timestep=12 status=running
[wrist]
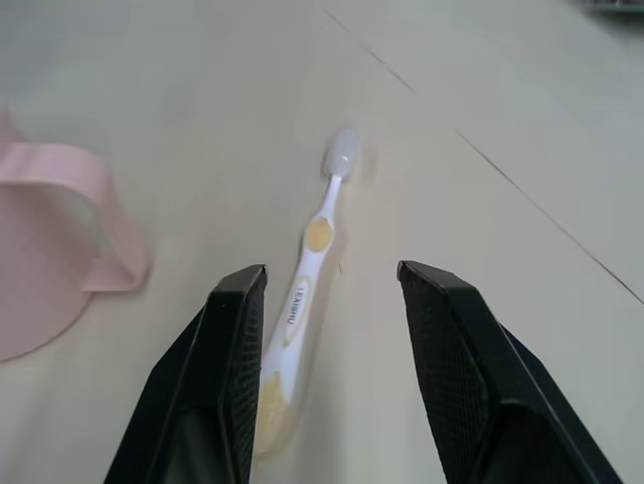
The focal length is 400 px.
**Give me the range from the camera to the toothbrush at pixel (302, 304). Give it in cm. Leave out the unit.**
19.6

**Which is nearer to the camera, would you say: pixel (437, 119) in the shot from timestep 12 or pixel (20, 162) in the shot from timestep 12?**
pixel (20, 162) in the shot from timestep 12

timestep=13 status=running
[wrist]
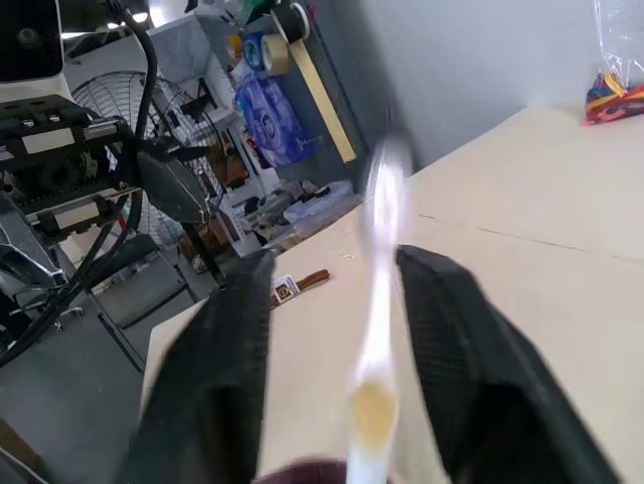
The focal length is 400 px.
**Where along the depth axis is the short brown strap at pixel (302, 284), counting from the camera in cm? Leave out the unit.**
49.1

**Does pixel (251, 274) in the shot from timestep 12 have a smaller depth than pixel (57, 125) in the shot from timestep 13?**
Yep

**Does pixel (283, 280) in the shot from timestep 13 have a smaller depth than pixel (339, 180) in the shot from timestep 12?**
Nope

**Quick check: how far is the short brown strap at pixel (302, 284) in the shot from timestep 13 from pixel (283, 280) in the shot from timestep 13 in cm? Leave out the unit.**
3.9

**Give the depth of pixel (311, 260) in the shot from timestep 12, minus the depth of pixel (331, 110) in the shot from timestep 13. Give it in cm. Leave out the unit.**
-75.3

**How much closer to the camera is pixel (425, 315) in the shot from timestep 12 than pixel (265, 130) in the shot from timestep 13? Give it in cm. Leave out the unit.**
110.5

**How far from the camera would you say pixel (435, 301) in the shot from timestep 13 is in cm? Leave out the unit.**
7.3

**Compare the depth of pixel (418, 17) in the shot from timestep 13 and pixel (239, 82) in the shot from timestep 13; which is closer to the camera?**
pixel (418, 17) in the shot from timestep 13

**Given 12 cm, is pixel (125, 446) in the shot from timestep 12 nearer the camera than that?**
Yep

